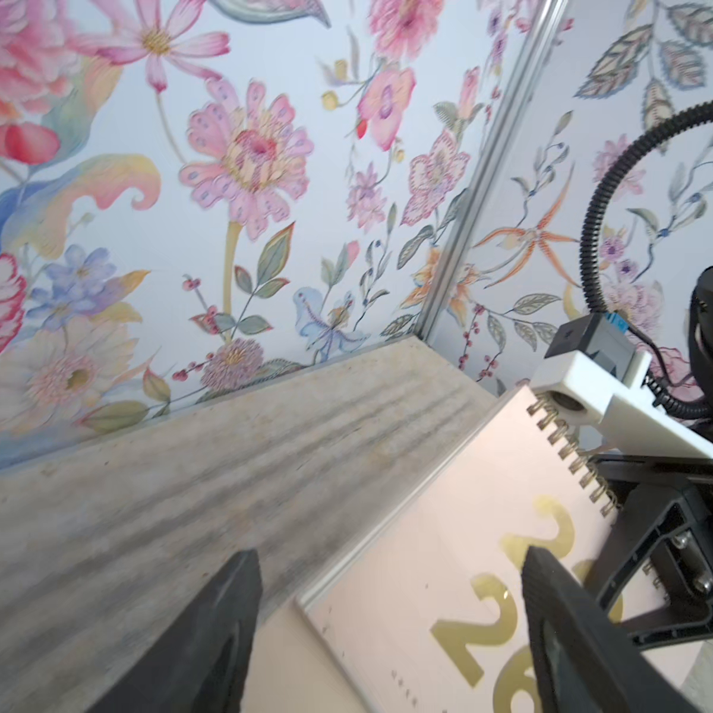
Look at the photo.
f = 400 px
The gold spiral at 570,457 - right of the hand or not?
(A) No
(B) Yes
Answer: B
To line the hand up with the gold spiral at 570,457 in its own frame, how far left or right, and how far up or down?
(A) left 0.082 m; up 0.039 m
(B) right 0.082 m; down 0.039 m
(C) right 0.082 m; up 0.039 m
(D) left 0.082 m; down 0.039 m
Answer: B
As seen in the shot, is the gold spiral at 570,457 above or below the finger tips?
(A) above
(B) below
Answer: A
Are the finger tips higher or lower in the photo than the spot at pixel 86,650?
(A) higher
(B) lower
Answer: A
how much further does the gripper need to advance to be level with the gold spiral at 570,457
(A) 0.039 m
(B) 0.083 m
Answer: B
